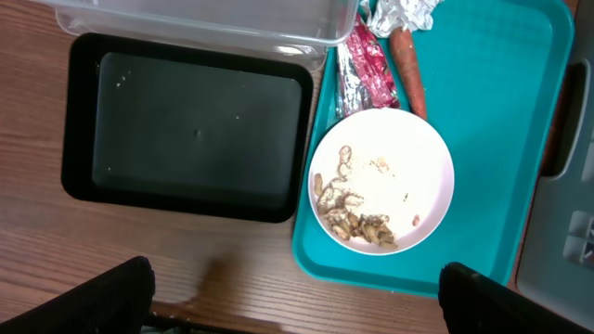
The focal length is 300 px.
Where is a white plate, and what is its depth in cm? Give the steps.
Location: (382, 133)
Edges: (308, 181), (453, 181)
Size in pixels = 453 − 308 = 145 px
Physical size ≈ 18.6 cm
Distance = focal length × physical size / size in pixels = 300 × 18.6 / 145 = 38.5 cm
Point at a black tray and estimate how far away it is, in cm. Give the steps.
Location: (184, 135)
Edges: (65, 114), (305, 143)
Size in pixels = √((305 − 65)² + (143 − 114)²) = 242 px
Physical size ≈ 27.8 cm
Distance = focal length × physical size / size in pixels = 300 × 27.8 / 242 = 34.5 cm
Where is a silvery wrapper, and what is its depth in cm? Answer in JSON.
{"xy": [405, 14], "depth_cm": 34.9}
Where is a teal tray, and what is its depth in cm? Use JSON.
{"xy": [494, 50], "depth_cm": 39.1}
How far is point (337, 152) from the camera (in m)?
0.385
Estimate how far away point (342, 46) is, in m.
0.353
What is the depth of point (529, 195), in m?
0.400
